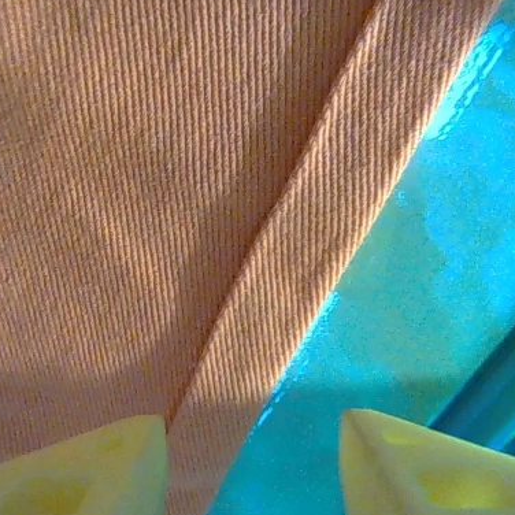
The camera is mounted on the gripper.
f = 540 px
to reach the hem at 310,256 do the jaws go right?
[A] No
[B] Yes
[B] Yes

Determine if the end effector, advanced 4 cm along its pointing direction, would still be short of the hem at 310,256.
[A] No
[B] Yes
[A] No

